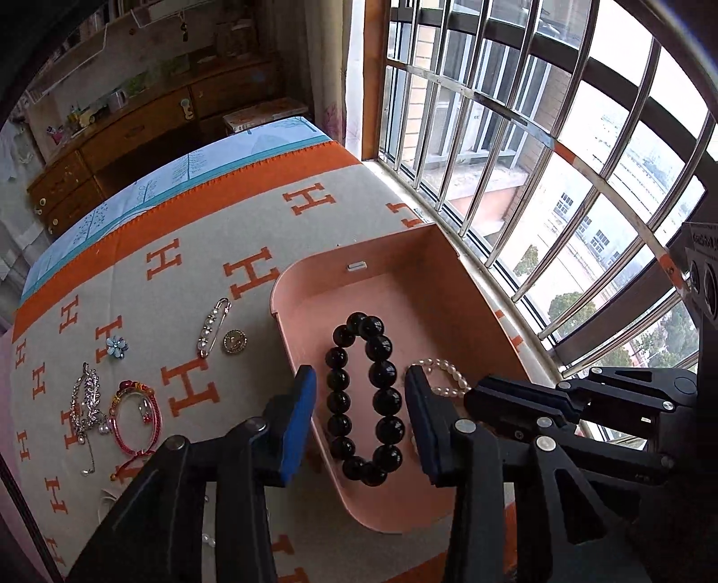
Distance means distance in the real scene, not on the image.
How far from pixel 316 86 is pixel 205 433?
0.757m

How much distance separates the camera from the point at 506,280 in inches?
25.11

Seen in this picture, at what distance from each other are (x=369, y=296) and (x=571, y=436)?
0.171 metres

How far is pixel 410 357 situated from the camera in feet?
0.636

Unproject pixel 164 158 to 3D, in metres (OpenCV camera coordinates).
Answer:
(-0.748, -0.566, 0.760)

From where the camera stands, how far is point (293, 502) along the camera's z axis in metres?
0.143

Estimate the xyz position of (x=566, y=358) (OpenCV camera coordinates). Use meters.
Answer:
(0.500, 0.130, 0.513)

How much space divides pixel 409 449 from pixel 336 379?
0.069m

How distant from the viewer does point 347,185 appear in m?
0.296

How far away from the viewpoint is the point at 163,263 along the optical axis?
0.782 feet

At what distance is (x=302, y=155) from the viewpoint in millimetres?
332

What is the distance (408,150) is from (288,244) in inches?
29.65

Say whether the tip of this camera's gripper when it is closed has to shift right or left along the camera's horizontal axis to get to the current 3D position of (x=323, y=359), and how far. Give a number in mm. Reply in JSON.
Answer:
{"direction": "left", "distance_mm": 24}

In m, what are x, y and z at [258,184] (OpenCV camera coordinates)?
(-0.120, -0.146, 0.298)

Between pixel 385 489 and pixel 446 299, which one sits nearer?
pixel 385 489

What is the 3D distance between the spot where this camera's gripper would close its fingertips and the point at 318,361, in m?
0.066

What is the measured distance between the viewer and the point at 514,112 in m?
0.373

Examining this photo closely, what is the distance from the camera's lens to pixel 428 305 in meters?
0.214

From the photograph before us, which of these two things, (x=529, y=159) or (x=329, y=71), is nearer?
(x=529, y=159)

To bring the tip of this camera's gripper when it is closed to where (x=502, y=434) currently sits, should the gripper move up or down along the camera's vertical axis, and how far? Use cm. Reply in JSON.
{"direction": "down", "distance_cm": 2.6}

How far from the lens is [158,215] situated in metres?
0.277

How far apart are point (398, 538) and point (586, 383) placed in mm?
149

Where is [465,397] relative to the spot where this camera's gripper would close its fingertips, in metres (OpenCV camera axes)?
(0.057, 0.014, 0.001)

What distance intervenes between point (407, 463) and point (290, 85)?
1.140 m

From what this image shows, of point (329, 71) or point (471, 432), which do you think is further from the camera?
point (329, 71)

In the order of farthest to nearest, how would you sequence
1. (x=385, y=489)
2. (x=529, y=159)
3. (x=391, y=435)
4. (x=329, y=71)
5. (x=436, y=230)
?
(x=329, y=71), (x=529, y=159), (x=436, y=230), (x=385, y=489), (x=391, y=435)

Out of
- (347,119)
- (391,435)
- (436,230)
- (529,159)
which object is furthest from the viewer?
(347,119)
